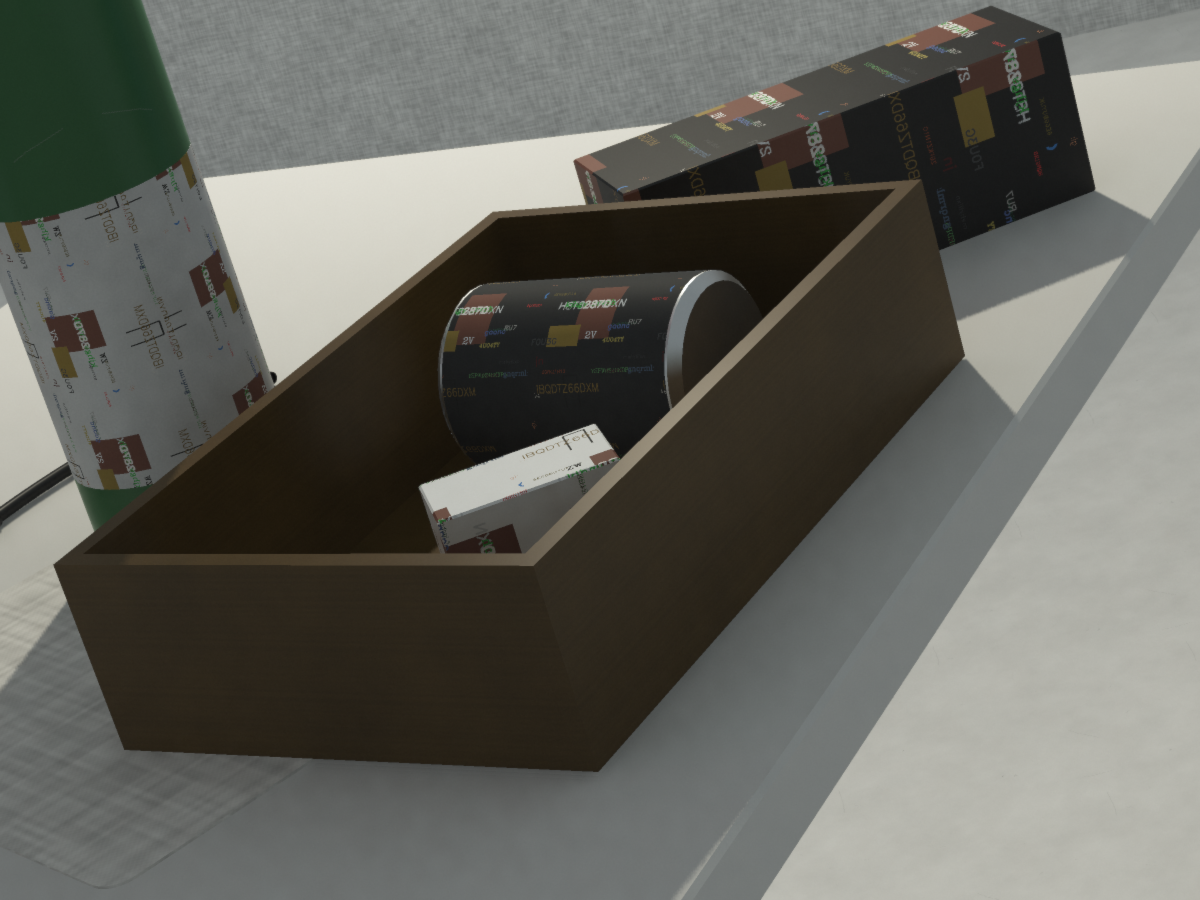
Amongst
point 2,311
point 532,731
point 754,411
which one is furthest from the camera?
point 2,311

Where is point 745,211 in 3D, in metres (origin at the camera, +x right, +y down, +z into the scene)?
(0.057, -0.094, 1.198)

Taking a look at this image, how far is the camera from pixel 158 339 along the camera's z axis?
46.05 inches

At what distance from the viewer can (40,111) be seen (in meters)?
1.131

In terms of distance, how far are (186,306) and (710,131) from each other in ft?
0.832

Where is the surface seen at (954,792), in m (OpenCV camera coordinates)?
(0.315, 0.304, 2.705)

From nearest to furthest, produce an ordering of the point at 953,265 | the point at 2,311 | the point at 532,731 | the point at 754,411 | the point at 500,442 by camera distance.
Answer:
the point at 532,731 < the point at 754,411 < the point at 500,442 < the point at 953,265 < the point at 2,311

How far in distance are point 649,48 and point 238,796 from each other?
3.771 meters

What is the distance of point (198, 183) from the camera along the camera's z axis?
118.3 centimetres

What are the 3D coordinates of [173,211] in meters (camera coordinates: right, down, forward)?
(-0.163, -0.091, 1.165)

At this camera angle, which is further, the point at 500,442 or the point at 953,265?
the point at 953,265

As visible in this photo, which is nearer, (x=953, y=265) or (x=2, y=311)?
(x=953, y=265)

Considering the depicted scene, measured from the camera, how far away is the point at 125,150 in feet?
3.762

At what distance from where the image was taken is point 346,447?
1172 mm

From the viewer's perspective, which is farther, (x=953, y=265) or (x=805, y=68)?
(x=805, y=68)

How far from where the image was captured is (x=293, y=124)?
15.931ft

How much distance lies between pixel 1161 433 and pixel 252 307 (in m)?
1.928

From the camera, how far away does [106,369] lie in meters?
1.171

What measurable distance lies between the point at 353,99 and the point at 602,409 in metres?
3.756

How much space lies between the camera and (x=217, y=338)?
1.185 m

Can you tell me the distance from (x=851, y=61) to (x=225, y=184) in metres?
0.489

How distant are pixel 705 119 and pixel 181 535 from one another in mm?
344

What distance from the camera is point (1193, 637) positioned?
2.839m
